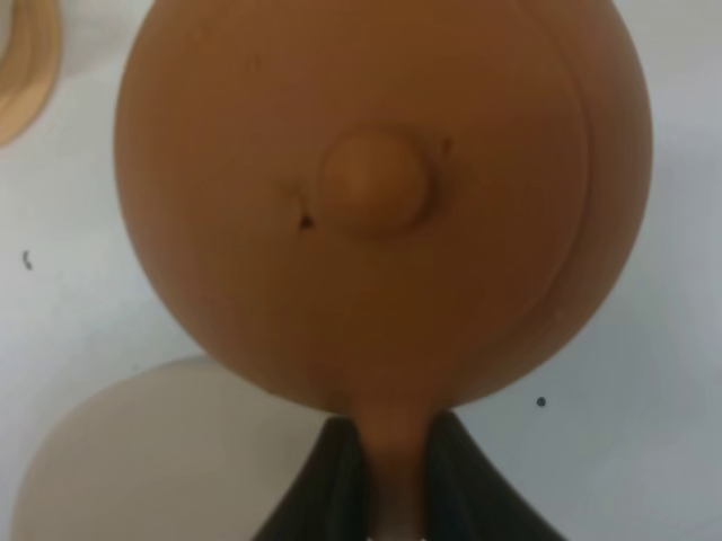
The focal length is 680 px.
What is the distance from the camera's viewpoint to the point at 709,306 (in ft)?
0.702

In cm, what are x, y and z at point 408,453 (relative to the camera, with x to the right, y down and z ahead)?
(0.8, 2.8, 10.5)

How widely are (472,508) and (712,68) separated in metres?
0.185

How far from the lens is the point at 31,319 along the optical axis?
0.200m

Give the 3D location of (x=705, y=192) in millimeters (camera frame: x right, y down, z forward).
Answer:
(108, -26, 213)

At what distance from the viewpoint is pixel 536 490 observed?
8.33 inches

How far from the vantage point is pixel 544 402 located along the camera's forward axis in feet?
0.689

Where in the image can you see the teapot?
(384, 203)

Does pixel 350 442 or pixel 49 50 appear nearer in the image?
pixel 350 442

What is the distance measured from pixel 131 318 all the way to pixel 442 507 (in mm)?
135

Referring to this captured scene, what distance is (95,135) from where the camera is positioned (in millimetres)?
198

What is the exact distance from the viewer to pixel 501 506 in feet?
0.278

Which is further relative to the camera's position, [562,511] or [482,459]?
[562,511]

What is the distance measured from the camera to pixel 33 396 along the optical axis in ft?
0.659

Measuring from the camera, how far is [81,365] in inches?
7.92

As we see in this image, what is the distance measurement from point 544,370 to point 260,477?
0.092 meters

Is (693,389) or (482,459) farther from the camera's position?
(693,389)

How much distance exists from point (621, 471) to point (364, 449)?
0.138 m
